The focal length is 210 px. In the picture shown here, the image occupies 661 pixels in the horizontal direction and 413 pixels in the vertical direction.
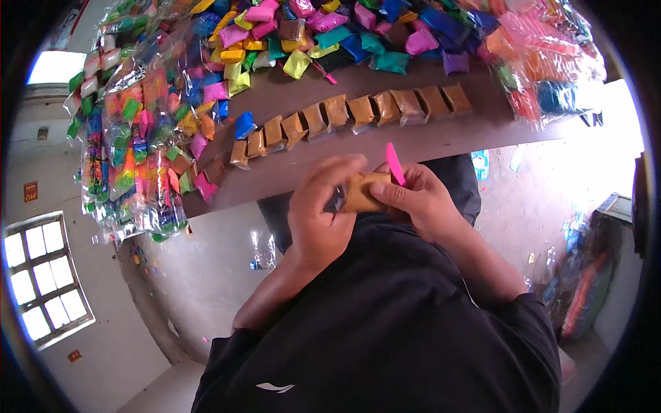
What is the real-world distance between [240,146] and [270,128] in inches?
3.17

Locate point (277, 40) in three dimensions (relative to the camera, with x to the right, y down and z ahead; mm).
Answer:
(-98, -333, 323)

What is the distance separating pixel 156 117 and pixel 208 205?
0.865 ft

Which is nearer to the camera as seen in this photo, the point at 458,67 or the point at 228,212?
the point at 458,67

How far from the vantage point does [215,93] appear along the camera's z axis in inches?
15.35

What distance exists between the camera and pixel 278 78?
1.245 ft

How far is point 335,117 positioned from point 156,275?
2.46 meters

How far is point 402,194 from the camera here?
209 millimetres

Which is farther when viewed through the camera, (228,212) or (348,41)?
(228,212)

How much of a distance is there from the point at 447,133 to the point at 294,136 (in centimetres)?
28.5

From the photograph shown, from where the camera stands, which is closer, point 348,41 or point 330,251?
point 330,251

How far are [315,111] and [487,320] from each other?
42.8 centimetres

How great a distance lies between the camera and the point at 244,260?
126.4cm

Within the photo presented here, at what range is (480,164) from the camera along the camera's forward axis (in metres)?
0.84

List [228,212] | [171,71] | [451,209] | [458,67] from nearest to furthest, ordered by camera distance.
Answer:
1. [451,209]
2. [458,67]
3. [171,71]
4. [228,212]

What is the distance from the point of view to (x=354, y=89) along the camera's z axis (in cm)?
35.6

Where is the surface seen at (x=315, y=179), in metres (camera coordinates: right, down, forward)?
(-0.010, -0.026, 0.216)

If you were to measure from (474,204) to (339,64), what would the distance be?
1.364ft

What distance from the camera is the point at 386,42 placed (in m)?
0.29

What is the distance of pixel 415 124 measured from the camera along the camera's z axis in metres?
0.34

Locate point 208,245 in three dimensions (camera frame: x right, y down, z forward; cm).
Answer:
(-83.9, 28.4, 132.9)

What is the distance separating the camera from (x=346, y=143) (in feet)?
1.22

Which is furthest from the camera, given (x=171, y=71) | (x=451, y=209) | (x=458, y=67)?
(x=171, y=71)
